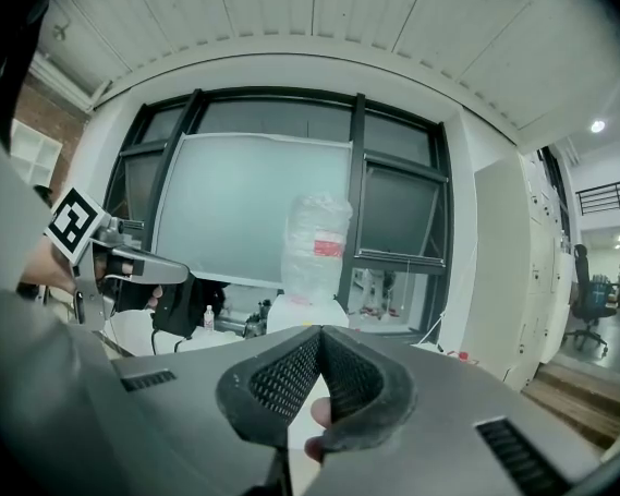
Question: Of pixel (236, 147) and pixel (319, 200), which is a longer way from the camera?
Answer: pixel (236, 147)

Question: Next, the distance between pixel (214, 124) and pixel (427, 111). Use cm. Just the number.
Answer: 221

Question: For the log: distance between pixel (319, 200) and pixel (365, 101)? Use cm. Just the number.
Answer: 148

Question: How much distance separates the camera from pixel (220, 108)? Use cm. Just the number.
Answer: 132

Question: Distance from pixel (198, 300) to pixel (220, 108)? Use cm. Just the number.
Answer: 189

